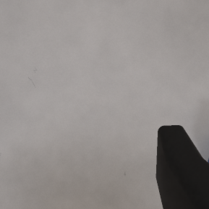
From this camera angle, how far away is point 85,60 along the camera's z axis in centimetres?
30.4

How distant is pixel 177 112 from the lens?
30.6 centimetres

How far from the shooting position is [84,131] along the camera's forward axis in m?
0.30

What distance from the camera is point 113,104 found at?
302 millimetres

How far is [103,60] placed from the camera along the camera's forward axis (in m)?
0.30

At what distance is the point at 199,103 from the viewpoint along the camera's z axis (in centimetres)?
30.8

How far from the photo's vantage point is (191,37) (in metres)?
0.31

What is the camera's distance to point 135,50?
1.011ft
